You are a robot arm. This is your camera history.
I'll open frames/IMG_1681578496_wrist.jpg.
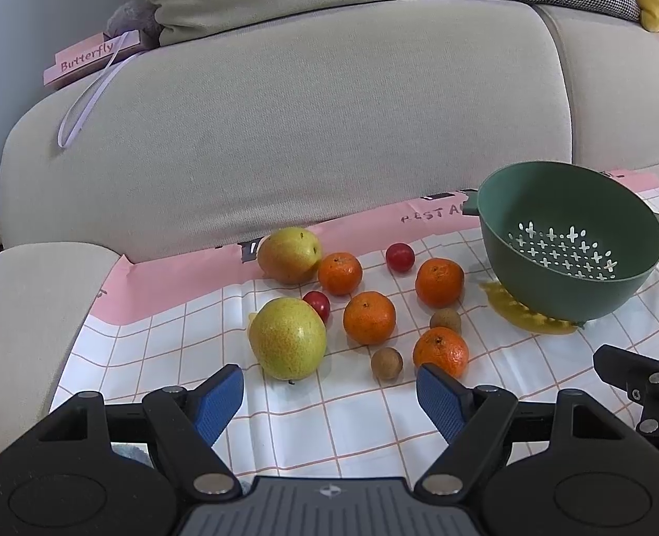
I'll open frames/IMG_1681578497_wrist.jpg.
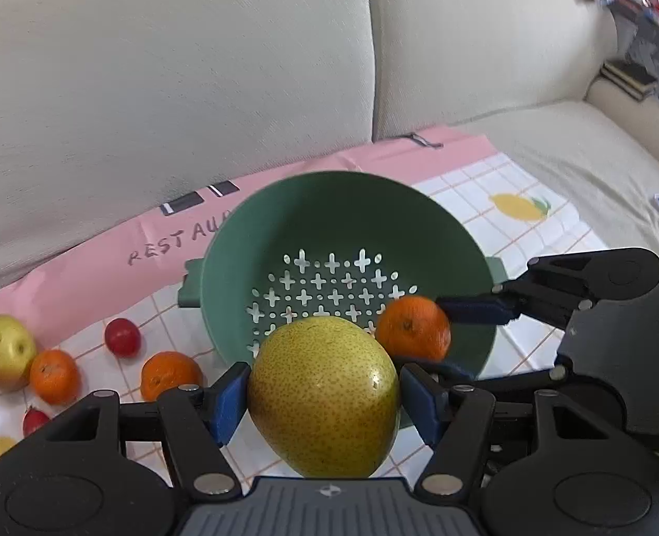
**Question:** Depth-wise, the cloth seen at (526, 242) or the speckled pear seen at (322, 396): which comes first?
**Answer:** speckled pear

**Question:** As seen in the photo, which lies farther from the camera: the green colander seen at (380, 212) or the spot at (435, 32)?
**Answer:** spot at (435, 32)

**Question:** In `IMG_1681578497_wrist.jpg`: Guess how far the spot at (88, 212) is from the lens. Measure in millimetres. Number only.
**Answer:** 342

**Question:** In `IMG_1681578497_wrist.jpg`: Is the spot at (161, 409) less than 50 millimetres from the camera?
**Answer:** no

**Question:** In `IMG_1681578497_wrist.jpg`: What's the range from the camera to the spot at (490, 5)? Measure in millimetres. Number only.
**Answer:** 501

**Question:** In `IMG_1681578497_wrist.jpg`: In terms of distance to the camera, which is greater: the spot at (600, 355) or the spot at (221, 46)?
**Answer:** spot at (221, 46)

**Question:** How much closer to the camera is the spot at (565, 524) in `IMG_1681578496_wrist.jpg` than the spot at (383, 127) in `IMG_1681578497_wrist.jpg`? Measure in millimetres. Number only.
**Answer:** 480

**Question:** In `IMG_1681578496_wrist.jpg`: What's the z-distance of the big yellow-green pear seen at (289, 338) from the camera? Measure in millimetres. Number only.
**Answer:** 298

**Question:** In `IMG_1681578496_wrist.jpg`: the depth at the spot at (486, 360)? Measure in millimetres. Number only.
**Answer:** 303

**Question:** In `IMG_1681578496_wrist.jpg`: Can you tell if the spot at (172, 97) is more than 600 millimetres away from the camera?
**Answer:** no

